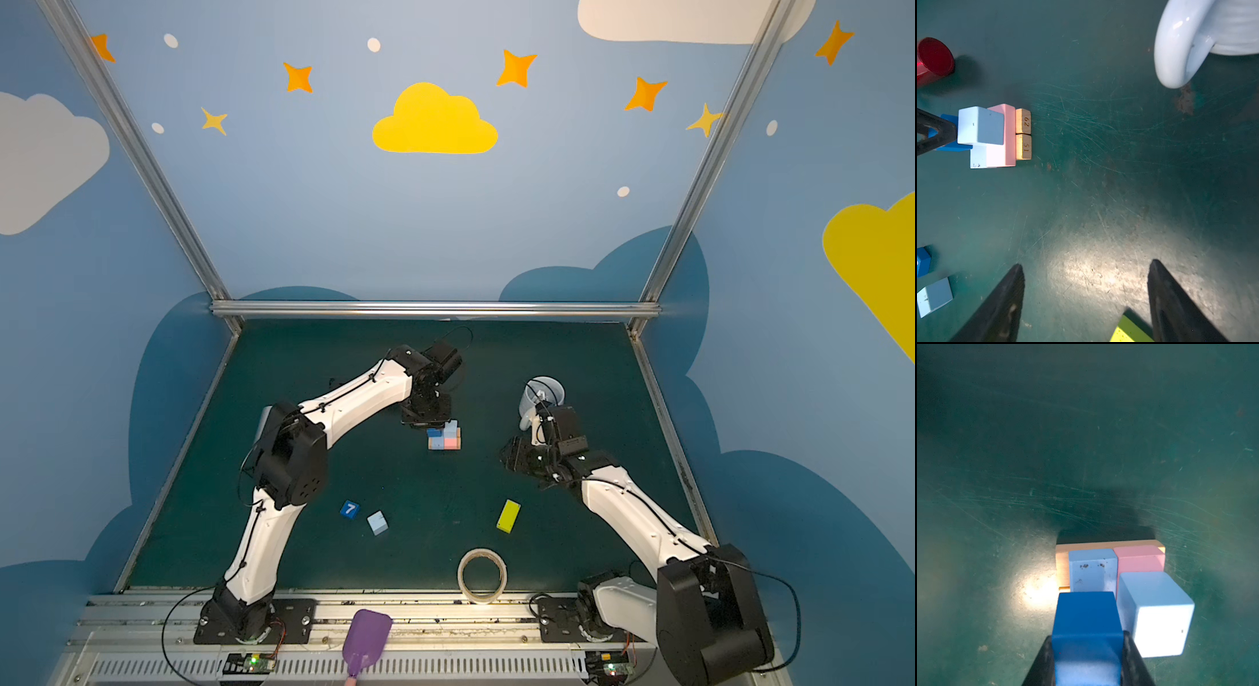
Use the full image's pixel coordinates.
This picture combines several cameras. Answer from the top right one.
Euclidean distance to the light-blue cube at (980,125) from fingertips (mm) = 145
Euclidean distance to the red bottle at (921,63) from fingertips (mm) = 325
